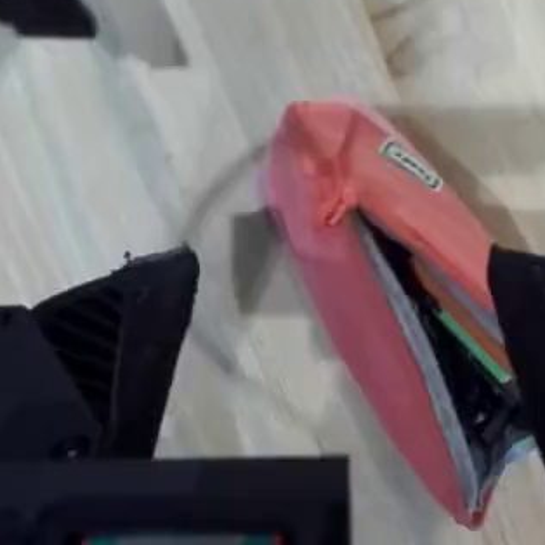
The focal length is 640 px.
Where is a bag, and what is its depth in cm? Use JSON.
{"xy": [365, 250], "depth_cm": 28.8}
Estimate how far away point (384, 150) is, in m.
0.321
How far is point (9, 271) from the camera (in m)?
0.392
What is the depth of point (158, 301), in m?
0.160
